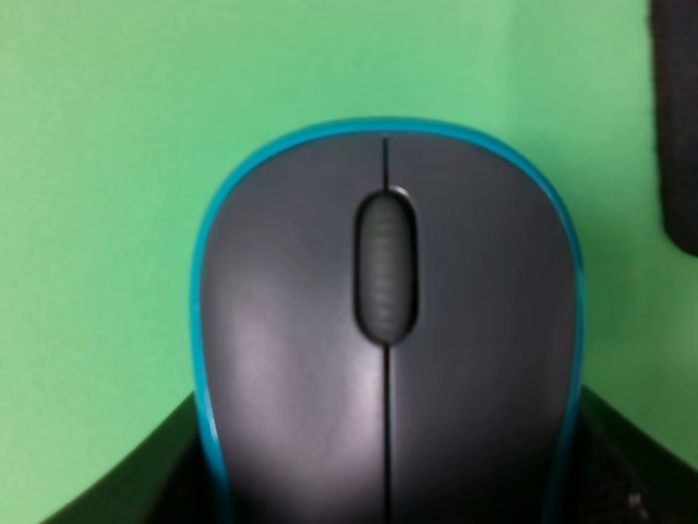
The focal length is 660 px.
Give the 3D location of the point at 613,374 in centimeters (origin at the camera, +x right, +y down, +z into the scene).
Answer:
(8.6, 3.8, 21.6)

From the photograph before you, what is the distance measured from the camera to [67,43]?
190 millimetres

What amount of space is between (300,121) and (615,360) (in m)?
0.126

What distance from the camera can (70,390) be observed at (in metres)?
0.213

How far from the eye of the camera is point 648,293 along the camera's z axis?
0.211 metres

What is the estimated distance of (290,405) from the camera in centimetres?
8.6

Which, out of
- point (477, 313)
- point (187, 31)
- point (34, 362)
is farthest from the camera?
point (34, 362)

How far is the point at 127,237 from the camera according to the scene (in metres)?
0.202

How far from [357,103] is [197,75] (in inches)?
1.83

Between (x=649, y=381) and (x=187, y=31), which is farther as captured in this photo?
(x=649, y=381)

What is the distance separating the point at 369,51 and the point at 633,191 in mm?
90

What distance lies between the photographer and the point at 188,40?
19.0 cm

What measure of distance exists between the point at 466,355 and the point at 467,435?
10mm

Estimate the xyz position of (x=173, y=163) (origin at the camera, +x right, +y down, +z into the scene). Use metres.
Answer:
(-0.052, -0.028, 0.198)

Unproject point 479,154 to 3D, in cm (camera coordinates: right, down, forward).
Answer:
(1.8, -1.5, 9.3)

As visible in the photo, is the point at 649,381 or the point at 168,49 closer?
the point at 168,49

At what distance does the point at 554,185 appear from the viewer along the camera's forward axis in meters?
0.202

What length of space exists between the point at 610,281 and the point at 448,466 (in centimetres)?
14.4

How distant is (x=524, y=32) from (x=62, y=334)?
16.6 cm

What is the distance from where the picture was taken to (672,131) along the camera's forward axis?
7.85 inches

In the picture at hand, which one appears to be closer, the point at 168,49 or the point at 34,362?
the point at 168,49

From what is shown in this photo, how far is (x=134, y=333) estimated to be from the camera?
0.209m

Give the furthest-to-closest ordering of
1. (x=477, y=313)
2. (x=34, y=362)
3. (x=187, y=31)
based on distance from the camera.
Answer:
1. (x=34, y=362)
2. (x=187, y=31)
3. (x=477, y=313)
